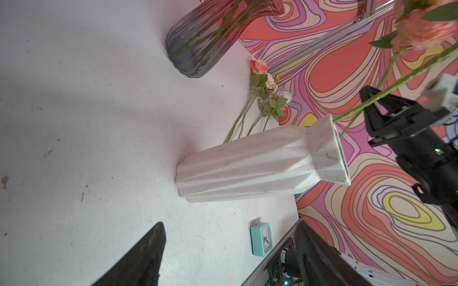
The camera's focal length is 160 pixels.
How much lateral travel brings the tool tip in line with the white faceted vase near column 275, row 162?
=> 5.1 cm to the right
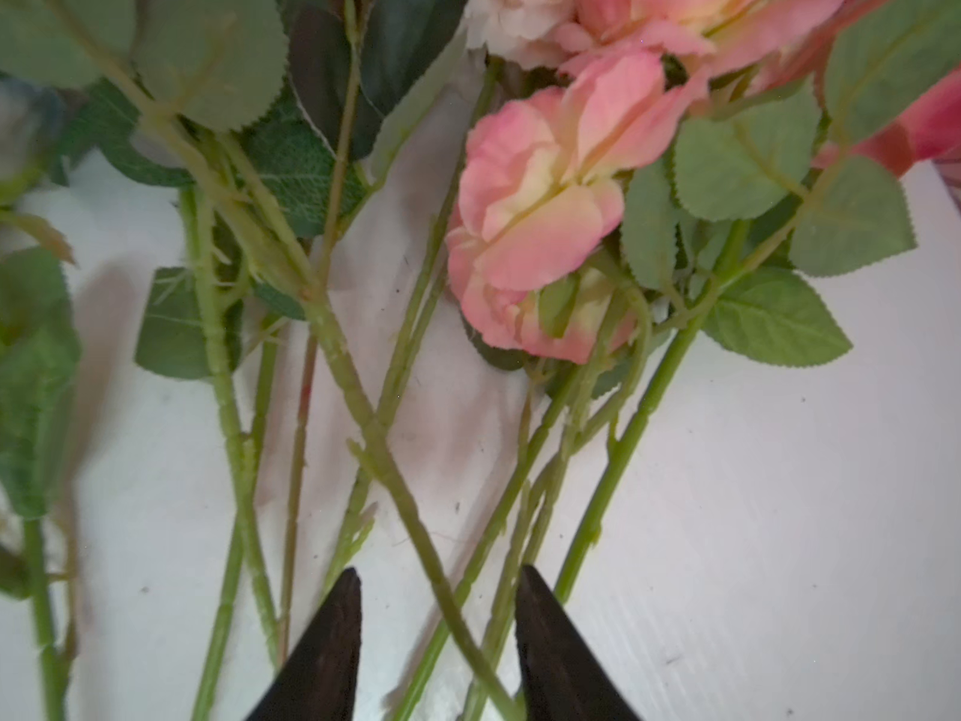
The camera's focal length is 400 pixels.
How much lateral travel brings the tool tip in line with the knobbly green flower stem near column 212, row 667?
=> 6.9 cm to the left
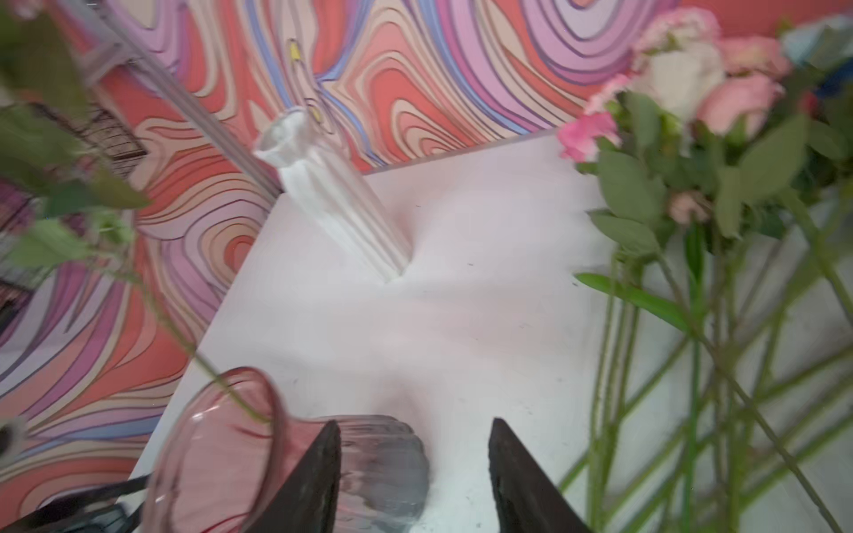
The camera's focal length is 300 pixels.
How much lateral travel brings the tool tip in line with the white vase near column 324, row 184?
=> 8.8 cm to the left
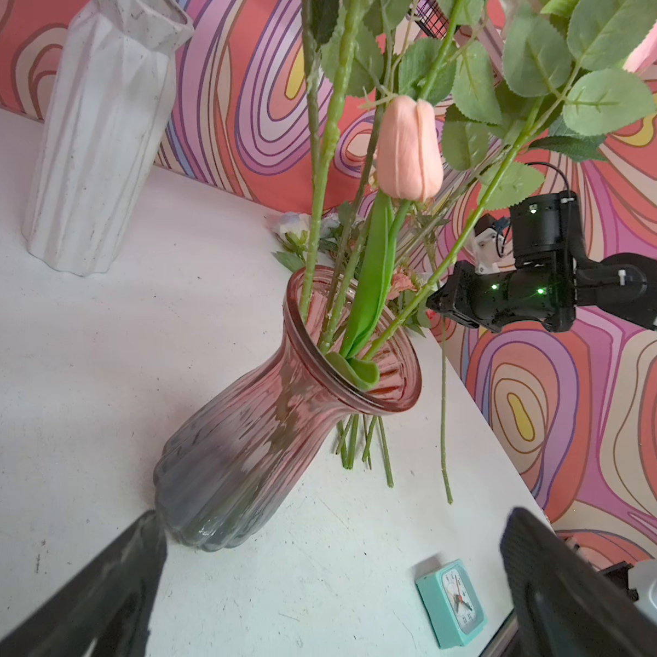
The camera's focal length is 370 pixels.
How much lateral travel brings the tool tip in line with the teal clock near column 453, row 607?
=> 12.5 cm to the right
